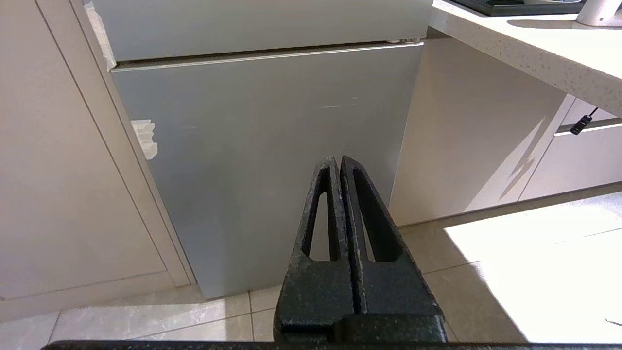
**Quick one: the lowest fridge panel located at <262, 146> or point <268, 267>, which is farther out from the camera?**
point <268, 267>

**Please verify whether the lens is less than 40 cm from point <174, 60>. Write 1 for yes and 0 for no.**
0

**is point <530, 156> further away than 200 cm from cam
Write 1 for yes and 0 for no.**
0

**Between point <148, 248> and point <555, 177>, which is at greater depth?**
point <555, 177>

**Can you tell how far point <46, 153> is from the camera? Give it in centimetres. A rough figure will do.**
66 cm

